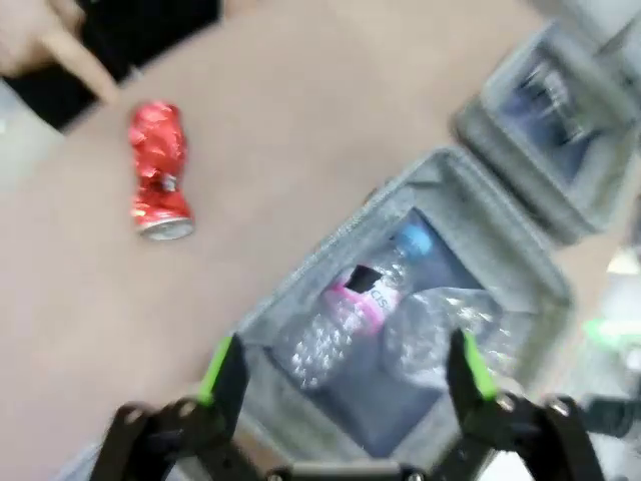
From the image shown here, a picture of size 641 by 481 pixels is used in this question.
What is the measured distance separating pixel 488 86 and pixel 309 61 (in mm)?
209

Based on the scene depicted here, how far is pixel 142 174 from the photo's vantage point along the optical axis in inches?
11.29

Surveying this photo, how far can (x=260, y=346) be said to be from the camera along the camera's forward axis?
0.30 metres

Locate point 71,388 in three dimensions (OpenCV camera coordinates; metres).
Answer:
(-0.241, 0.136, 0.269)

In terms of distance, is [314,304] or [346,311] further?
[314,304]

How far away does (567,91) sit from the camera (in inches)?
17.66

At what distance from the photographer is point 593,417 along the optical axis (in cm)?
48.5

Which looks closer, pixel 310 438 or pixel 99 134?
pixel 310 438

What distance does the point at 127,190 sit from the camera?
1.060ft

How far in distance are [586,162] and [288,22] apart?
1.563 ft

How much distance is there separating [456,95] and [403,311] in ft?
0.95

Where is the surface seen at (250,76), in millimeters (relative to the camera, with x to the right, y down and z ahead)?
(-83, -191, 377)

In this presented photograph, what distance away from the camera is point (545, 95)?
0.41m

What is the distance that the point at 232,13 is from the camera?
1.296ft

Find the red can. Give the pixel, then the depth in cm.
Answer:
[159,170], 29.3 cm

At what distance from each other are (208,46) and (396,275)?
1.110ft

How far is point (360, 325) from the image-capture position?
0.28 m

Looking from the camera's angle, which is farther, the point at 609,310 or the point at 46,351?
the point at 609,310
